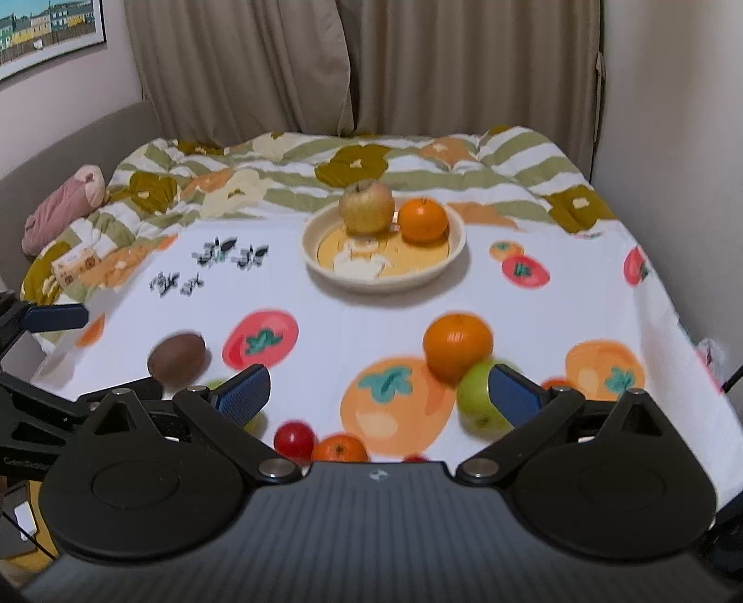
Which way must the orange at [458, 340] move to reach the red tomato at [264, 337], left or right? left
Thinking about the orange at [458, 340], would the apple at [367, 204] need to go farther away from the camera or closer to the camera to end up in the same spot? closer
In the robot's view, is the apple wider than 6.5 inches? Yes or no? No
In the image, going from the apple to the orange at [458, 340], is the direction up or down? down
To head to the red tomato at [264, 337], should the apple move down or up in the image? down
